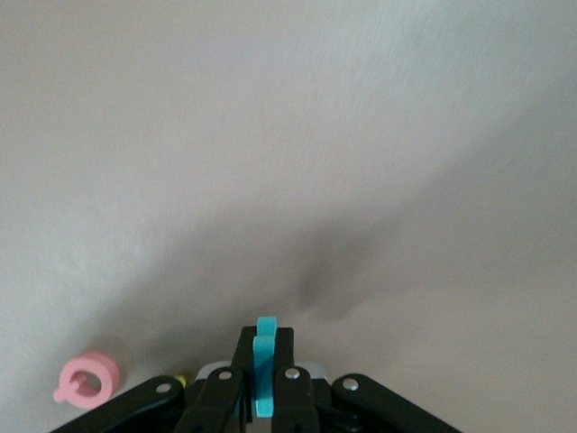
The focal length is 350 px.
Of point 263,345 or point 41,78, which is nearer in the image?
point 263,345

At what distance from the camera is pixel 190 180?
0.618ft

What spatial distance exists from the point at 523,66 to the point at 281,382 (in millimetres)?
186

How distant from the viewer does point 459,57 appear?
174 millimetres

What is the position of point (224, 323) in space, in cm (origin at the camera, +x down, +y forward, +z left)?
(6.1, 20.1, 3.8)

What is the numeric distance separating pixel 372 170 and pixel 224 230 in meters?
0.086

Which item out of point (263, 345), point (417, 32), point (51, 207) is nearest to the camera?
point (263, 345)

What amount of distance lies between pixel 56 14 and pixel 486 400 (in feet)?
1.044

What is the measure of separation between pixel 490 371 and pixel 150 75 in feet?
0.824

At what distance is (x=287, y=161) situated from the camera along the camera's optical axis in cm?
18.5

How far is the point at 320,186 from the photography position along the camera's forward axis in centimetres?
18.7

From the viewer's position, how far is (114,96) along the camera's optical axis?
0.183 metres

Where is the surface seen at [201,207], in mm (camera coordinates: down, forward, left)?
(-6, 191, 49)

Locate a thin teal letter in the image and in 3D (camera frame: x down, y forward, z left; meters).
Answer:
(262, 373), at (0.059, 0.132, 0.011)

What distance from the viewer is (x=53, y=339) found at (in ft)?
0.678

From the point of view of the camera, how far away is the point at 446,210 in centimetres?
18.6

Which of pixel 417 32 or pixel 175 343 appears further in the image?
pixel 175 343

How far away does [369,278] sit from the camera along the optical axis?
0.194 meters
